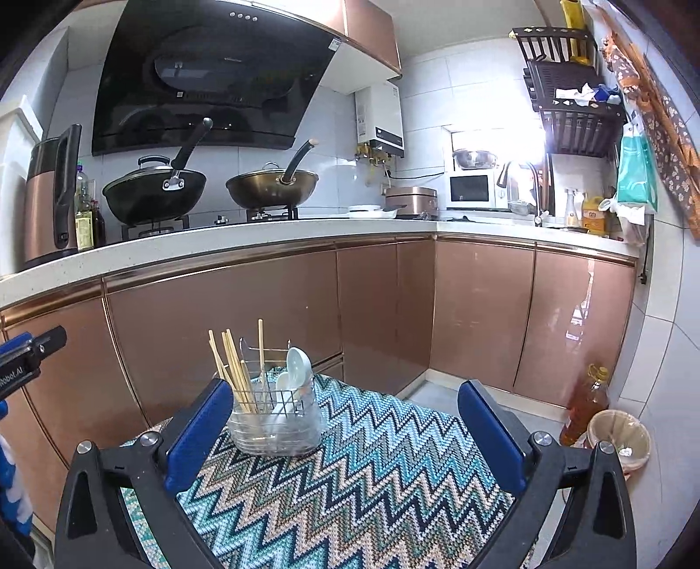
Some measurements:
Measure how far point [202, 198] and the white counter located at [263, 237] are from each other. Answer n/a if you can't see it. 61.6 cm.
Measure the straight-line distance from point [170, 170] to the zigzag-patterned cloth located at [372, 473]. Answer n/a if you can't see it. 75.0 cm.
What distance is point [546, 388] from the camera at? 88.9 cm.
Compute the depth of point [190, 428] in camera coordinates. 7.7 cm.
